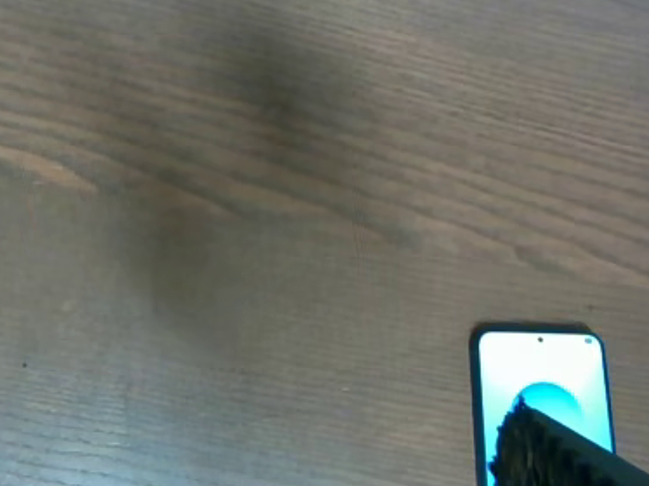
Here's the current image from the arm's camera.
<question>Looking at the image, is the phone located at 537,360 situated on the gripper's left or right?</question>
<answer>right</answer>
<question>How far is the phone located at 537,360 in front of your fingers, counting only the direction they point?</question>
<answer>6.8 in</answer>
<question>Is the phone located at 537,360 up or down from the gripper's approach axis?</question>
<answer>down</answer>
